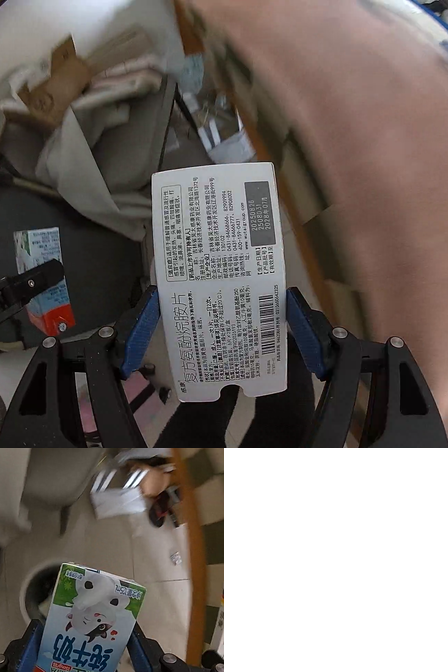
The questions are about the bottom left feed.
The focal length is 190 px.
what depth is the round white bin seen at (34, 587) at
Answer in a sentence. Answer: I'd estimate 564 mm.
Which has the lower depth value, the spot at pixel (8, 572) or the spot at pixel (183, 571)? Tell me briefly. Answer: the spot at pixel (8, 572)
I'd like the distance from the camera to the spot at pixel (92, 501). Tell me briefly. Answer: 850 mm or so.
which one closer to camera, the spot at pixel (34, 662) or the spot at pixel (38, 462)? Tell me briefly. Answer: The spot at pixel (34, 662), it seems.
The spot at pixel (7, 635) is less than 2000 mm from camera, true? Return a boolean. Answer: true
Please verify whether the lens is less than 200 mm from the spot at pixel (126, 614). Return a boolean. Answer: true
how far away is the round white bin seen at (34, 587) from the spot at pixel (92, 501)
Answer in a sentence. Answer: I get 497 mm.
